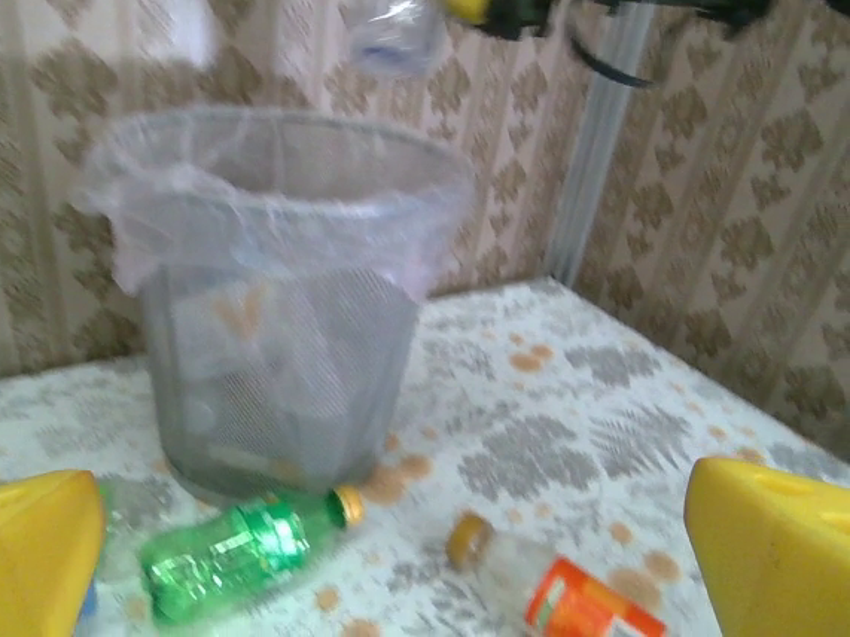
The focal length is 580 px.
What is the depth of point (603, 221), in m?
0.925
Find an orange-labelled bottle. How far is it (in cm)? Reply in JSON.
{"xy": [575, 600], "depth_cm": 35.5}
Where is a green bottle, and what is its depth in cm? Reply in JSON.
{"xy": [232, 555], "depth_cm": 38.4}
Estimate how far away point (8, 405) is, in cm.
55.4
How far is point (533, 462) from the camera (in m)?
0.569
